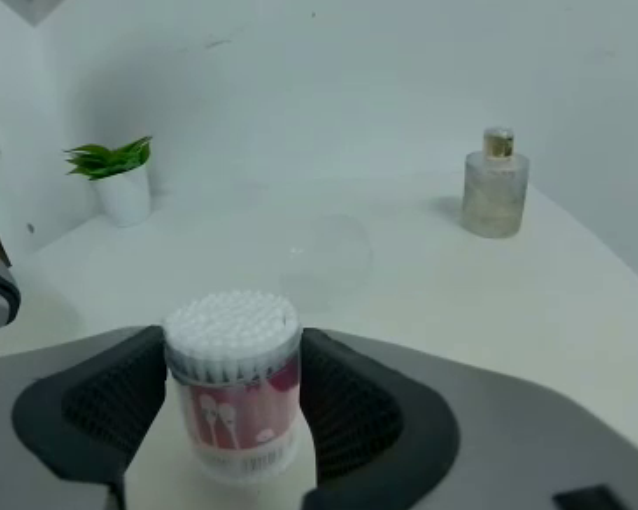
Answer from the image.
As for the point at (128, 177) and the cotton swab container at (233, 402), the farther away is the point at (128, 177).
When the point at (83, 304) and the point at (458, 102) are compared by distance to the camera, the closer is the point at (83, 304).
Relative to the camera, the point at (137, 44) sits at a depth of 342 millimeters.
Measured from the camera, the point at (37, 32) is 291 millimeters away.
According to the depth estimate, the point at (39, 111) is 389 millimeters from the camera.
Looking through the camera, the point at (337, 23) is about 328 millimeters away.
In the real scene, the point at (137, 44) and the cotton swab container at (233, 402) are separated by 629 millimeters, point to point.
